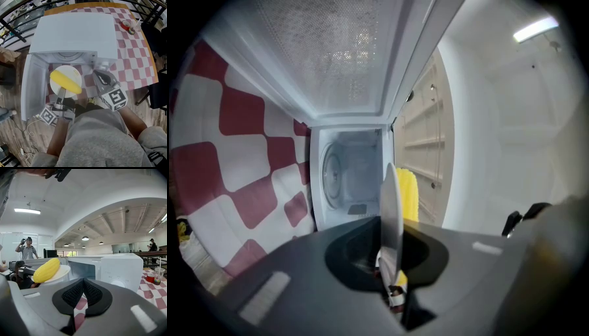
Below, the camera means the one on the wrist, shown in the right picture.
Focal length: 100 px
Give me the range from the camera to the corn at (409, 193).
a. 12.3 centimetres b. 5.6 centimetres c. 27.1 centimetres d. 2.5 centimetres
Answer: a
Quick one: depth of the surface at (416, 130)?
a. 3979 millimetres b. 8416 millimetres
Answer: a
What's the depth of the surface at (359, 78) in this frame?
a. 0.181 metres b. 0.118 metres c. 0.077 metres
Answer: b
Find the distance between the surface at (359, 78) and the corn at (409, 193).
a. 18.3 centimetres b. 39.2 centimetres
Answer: a
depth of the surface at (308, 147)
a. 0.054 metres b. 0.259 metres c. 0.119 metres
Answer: b
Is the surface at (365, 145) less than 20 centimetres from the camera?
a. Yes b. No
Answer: b
